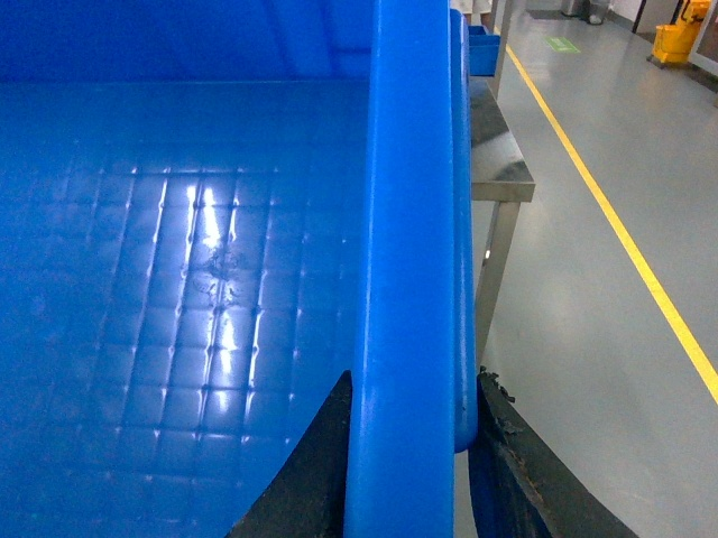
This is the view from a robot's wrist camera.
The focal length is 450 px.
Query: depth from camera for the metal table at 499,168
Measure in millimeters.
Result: Roughly 846 millimeters.
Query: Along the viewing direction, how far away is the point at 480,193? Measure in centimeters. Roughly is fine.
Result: It's about 82 centimeters away.
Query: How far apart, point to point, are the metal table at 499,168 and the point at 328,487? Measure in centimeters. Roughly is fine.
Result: Approximately 86 centimeters.
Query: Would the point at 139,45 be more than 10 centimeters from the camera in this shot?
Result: Yes
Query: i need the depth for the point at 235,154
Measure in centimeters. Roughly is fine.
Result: Depth: 27 centimeters.
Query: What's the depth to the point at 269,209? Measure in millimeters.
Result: 252 millimeters.
